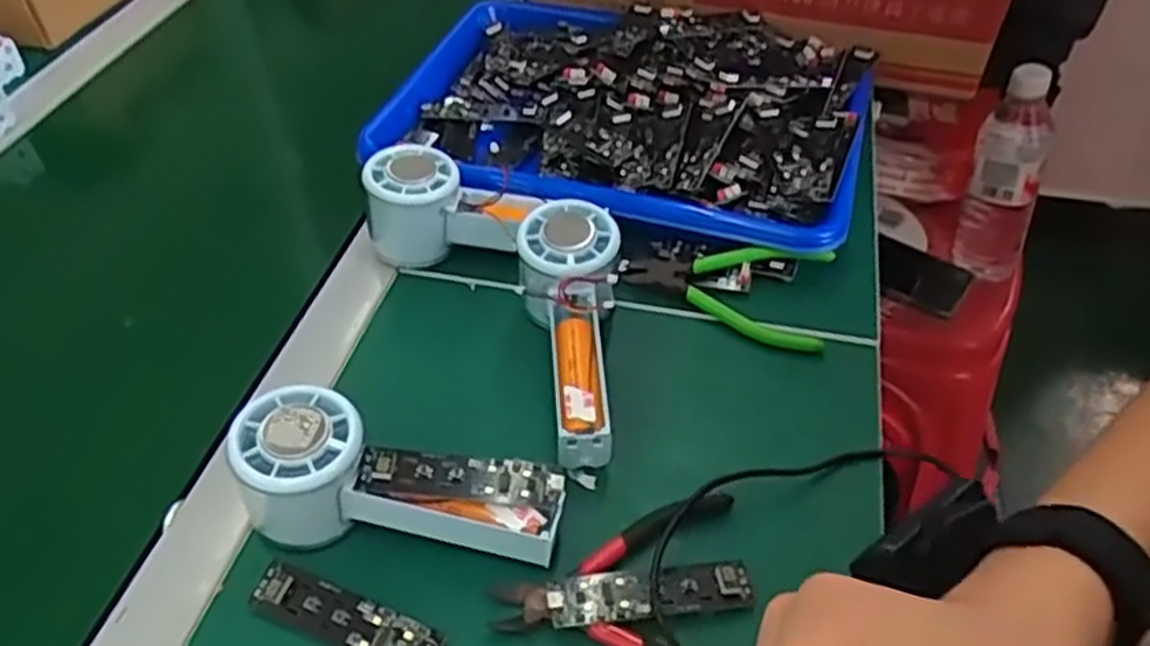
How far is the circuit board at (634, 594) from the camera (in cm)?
38.3
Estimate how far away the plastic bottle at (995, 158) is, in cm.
82.4
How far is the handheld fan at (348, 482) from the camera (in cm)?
39.9
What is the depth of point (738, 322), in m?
0.515
